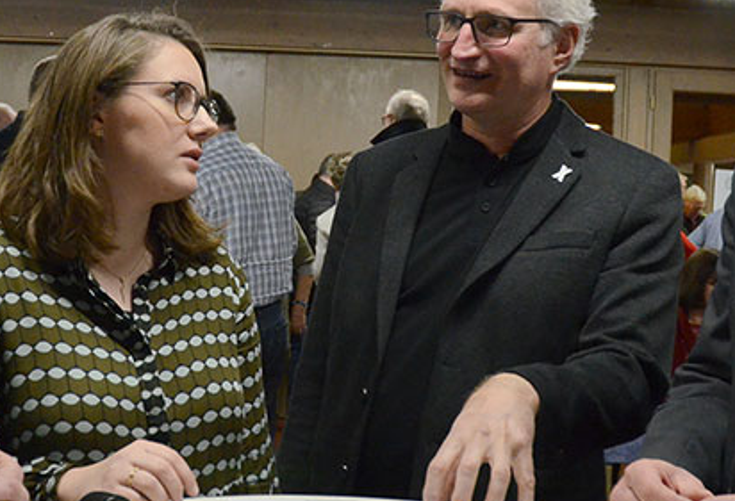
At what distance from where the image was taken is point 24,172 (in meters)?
2.01

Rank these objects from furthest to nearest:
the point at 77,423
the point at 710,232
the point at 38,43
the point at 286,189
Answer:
the point at 38,43 > the point at 710,232 > the point at 286,189 > the point at 77,423

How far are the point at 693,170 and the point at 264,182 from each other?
34.5ft

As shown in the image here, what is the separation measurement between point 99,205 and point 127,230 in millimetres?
89

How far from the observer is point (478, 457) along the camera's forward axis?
148 centimetres

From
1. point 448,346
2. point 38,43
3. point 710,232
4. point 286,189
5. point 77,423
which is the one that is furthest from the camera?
point 38,43

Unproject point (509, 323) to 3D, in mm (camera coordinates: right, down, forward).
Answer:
(258, 133, 2054)

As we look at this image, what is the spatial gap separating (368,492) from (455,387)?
0.29 m

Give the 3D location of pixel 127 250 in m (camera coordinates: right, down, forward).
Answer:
(-0.44, 0.00, 2.02)

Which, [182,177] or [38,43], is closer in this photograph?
[182,177]

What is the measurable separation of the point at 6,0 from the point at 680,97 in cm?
642

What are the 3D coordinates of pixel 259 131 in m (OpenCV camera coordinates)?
(-1.00, -1.11, 10.19)

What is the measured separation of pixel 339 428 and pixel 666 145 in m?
8.84

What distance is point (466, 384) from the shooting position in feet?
6.71

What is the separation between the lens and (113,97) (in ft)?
6.83

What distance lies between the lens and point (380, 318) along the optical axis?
216 centimetres

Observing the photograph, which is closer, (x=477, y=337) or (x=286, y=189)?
(x=477, y=337)

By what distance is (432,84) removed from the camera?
1031 cm

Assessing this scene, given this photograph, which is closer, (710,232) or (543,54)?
(543,54)

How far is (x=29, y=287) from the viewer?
1.82 meters

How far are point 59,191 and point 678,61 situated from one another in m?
9.32

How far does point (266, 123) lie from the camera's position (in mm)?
10201

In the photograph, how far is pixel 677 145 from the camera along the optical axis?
46.8 feet
